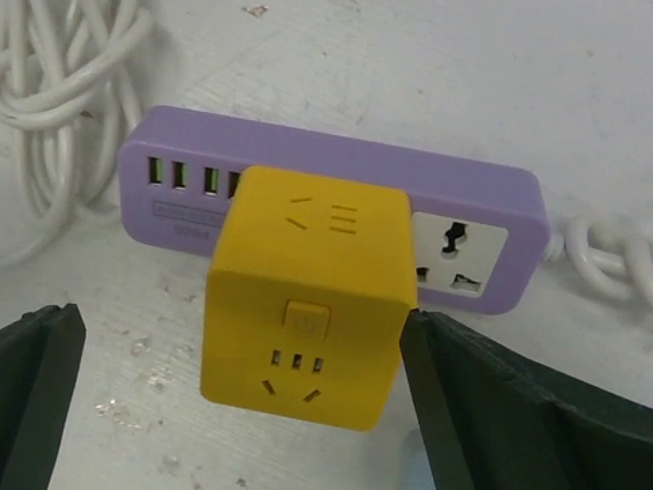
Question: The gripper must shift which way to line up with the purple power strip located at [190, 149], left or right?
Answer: left

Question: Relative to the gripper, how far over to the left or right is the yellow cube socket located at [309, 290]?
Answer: 1.9 cm right

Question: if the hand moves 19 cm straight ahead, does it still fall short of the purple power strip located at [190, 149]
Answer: no

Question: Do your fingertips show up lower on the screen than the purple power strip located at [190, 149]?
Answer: yes

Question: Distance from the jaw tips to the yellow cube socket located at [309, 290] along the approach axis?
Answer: 1.3 cm

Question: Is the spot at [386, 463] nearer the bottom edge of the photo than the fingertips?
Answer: yes

